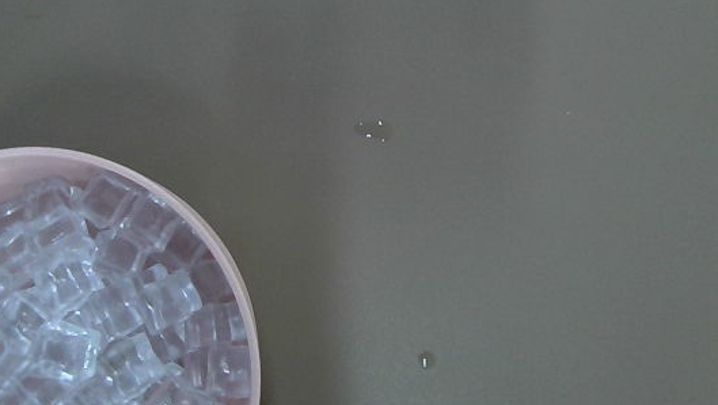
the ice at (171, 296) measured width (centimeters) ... 2.5
